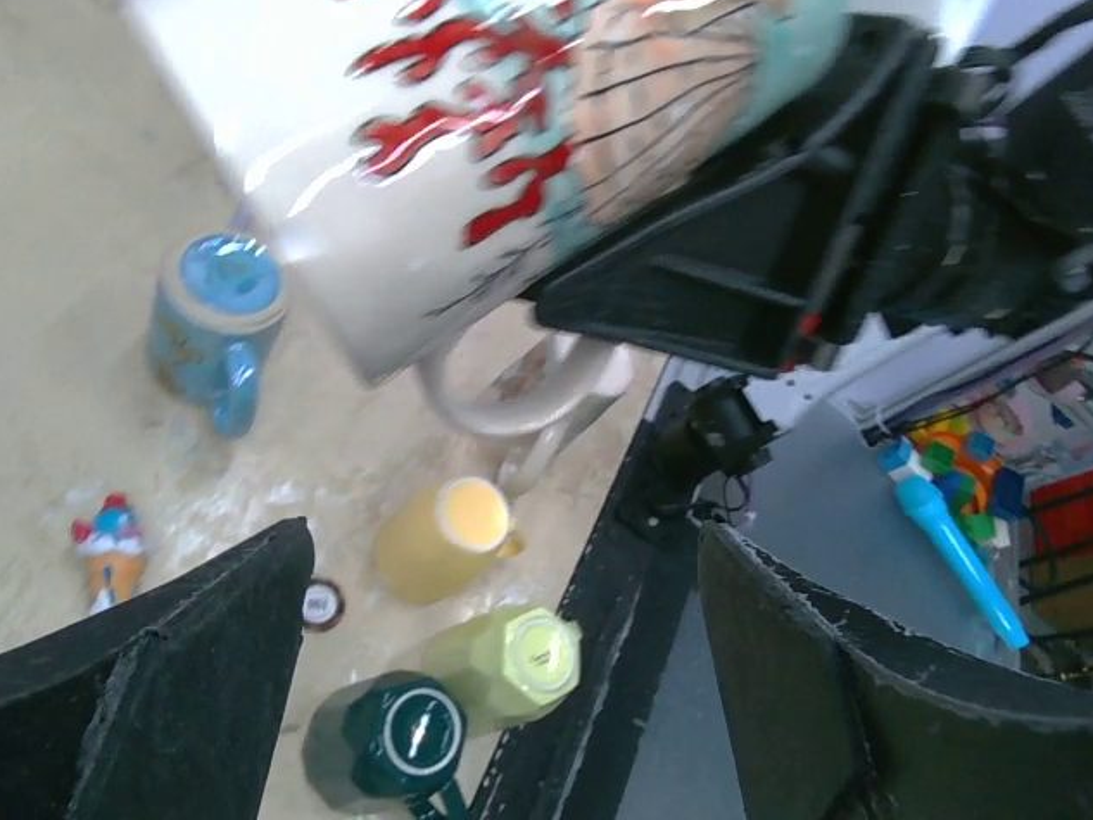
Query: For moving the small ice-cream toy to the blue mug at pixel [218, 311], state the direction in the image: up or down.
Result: up
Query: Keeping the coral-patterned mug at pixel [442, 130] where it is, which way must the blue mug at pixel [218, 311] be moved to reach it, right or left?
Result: right
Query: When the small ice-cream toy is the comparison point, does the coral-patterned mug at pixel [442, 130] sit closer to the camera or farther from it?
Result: closer
